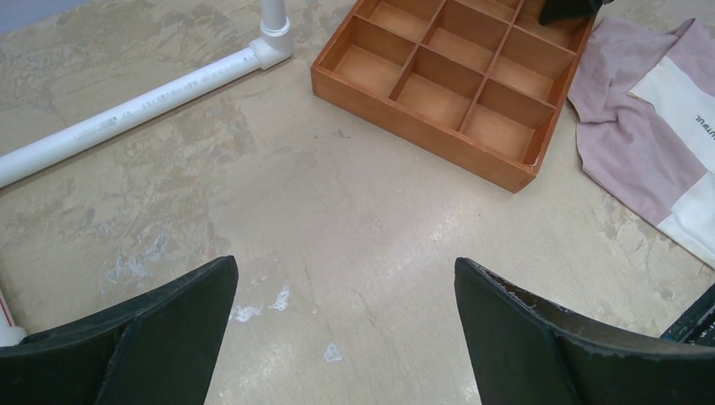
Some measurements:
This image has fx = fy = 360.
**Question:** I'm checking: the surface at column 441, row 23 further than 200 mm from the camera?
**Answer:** Yes

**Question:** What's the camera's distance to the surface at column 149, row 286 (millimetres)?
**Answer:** 351 mm

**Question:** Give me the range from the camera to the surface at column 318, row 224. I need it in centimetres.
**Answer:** 38.3 cm

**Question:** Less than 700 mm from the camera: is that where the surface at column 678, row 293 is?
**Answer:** Yes

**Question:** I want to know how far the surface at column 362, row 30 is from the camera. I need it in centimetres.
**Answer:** 42.9 cm

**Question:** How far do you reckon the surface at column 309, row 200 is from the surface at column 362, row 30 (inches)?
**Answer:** 8.4 in

